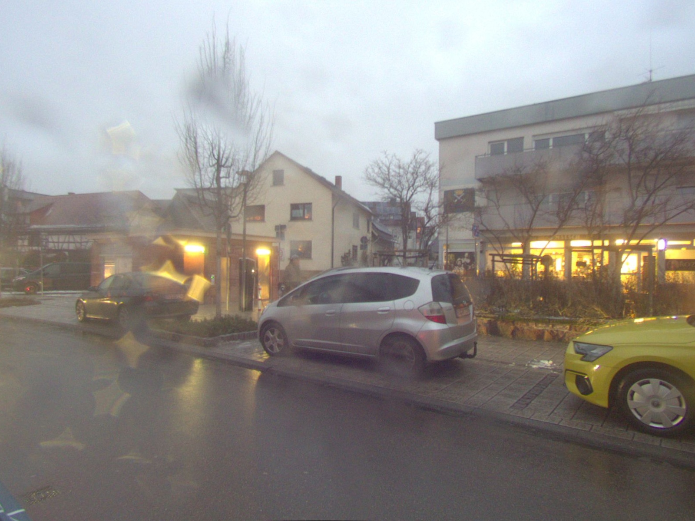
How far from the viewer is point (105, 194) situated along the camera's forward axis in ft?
169

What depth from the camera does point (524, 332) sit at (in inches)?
351

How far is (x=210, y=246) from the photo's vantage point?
17.8 metres

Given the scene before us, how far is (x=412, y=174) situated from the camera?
11.7 m

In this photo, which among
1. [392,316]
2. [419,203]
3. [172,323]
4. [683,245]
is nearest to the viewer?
[392,316]

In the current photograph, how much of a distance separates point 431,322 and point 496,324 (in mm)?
4008

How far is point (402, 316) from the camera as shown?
595 centimetres

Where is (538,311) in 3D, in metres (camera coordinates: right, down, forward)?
(4.13, 1.08, 9.65)

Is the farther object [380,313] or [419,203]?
[419,203]

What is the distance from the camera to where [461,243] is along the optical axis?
2653 centimetres

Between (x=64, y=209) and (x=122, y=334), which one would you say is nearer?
(x=122, y=334)

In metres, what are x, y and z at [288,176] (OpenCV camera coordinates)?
(-4.32, -5.95, 31.54)

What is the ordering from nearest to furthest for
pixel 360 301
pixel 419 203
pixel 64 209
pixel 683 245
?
pixel 360 301 → pixel 419 203 → pixel 683 245 → pixel 64 209

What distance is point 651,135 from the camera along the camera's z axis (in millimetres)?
8515

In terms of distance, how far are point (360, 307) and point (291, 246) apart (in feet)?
84.3

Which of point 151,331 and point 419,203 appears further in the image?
point 419,203

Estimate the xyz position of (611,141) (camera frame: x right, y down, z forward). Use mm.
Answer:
(5280, -2317, 8972)

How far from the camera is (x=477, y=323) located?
6.60 meters

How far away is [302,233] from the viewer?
3103 centimetres

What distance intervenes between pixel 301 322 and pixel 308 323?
21cm

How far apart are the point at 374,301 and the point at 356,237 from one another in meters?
29.9

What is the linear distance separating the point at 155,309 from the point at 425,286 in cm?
708

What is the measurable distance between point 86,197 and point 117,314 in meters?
50.8
